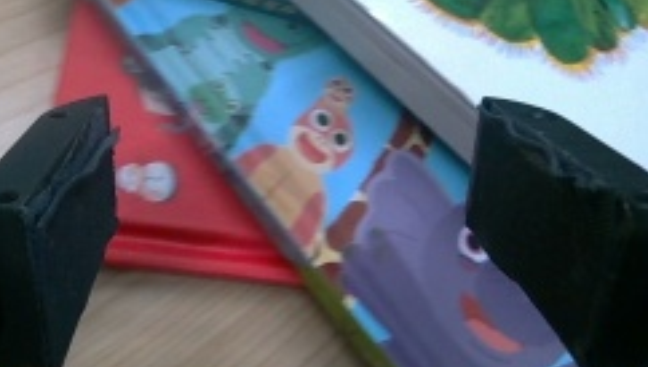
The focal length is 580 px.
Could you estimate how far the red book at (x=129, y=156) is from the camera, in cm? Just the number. 13
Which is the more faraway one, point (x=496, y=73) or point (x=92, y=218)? point (x=496, y=73)
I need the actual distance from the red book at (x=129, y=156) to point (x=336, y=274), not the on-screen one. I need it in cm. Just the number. 6
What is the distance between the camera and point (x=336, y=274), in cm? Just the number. 14
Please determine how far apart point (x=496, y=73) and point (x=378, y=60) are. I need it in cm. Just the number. 3
